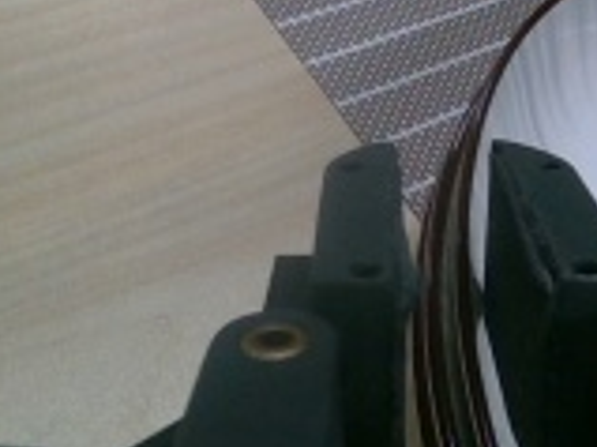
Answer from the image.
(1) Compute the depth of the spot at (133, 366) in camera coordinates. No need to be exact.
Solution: 0.14 metres.
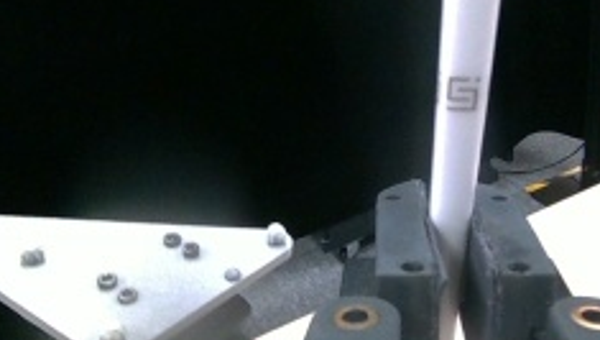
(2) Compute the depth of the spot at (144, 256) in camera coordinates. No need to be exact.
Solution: 0.17 metres.
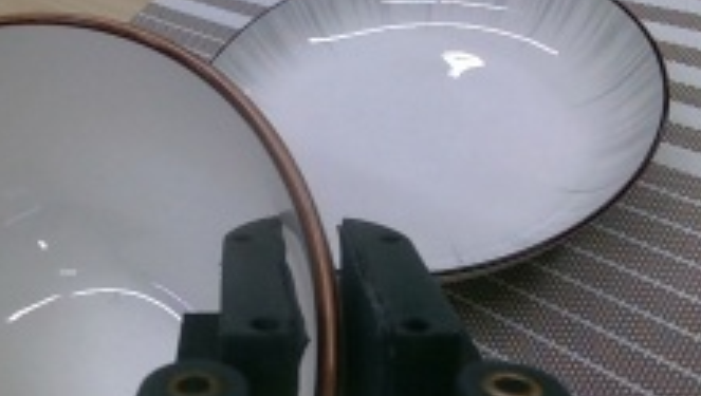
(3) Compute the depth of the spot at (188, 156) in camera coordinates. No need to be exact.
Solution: 0.15 metres.
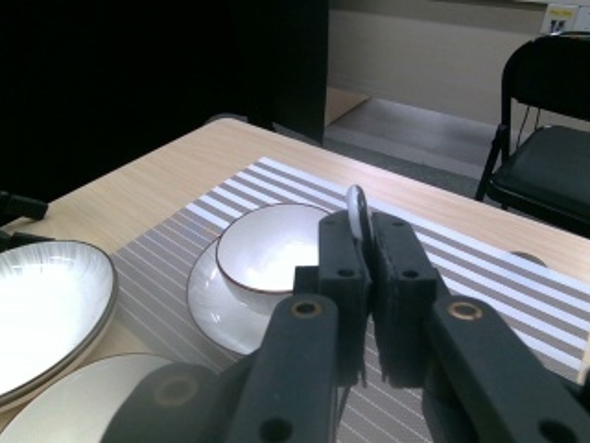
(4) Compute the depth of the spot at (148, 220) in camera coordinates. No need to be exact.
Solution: 0.52 metres.
